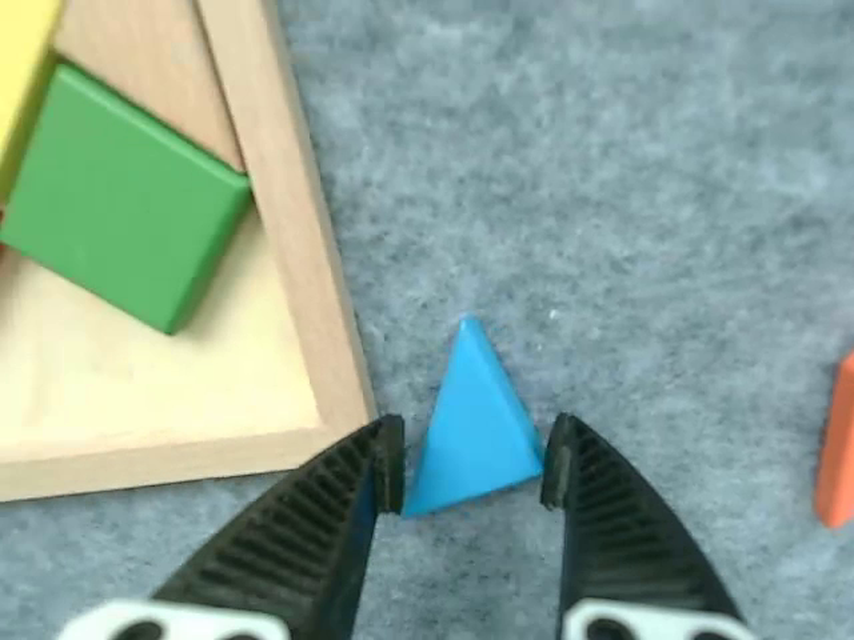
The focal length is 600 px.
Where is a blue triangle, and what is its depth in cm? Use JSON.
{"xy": [474, 427], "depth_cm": 11.7}
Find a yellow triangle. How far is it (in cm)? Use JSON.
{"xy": [16, 60], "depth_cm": 9.7}
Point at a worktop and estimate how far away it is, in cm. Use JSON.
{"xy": [601, 160], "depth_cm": 10.7}
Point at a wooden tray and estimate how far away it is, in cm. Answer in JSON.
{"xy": [300, 267], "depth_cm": 10.9}
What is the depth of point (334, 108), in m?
0.107
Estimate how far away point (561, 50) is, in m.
0.101
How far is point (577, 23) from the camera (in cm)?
9.9
